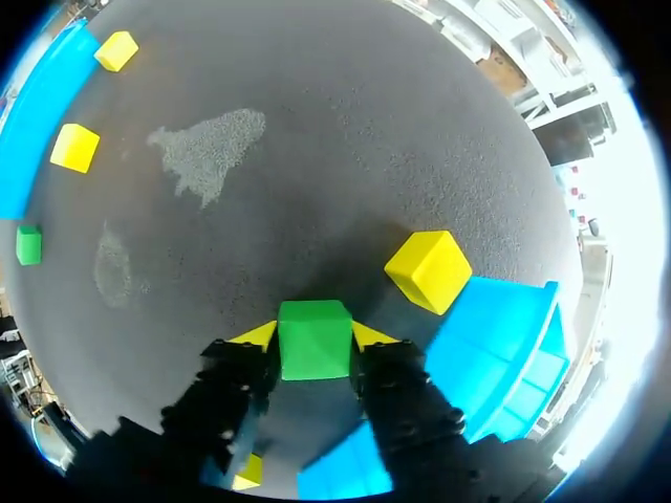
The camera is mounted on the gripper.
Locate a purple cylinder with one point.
No purple cylinder in view, so I can't say.

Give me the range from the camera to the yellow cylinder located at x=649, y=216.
There isn't a yellow cylinder in this view.

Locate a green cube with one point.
x=314, y=336

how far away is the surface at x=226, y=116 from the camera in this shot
about 0.099 m

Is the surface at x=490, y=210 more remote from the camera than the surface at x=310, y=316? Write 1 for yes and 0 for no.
1

